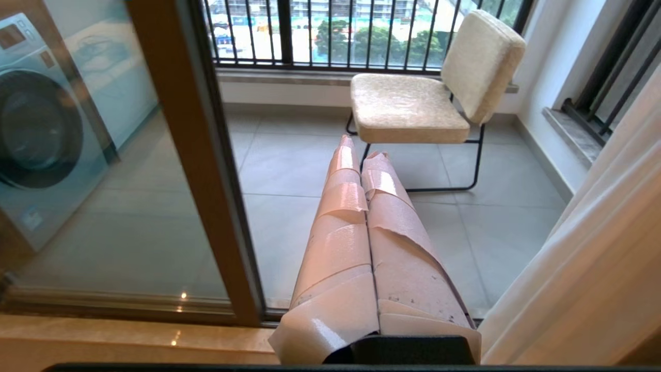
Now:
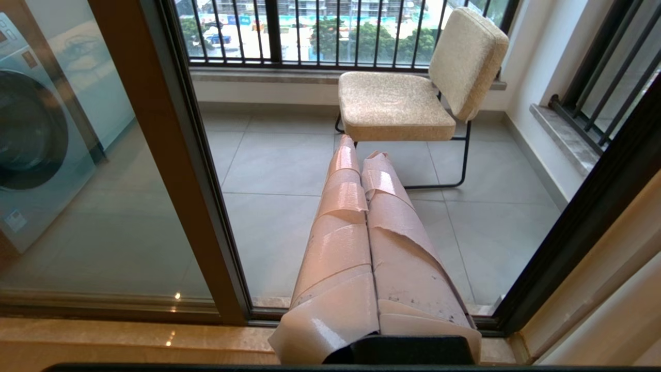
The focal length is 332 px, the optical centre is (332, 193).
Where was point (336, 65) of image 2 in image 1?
[348, 67]
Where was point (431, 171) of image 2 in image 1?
[442, 174]
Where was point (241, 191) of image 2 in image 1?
[254, 192]
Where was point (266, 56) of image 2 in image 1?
[278, 57]
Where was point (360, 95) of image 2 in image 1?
[373, 97]
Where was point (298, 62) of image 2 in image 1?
[309, 63]
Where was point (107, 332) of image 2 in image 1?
[117, 331]
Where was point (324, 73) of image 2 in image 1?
[335, 74]
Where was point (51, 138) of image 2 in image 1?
[67, 137]
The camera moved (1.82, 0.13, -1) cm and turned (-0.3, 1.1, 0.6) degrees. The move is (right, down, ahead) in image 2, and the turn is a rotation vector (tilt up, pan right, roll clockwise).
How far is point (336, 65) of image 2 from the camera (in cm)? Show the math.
Match in image 1: (348, 67)
Lens distortion: small
With the camera's turn undone = (348, 67) rotated by (0.3, -1.1, -0.6) degrees = (340, 65)
Disparity in x = 340 - 336 = 4 px, too small to triangulate
Depth by eye ~ 226.3 cm
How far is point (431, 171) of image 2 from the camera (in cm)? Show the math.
Match in image 1: (442, 174)
Lens distortion: small
With the camera's turn undone = (442, 174) rotated by (0.3, -1.1, -0.6) degrees = (435, 171)
Disparity in x = 435 - 431 = 4 px, too small to triangulate
Depth by eye ~ 192.8 cm
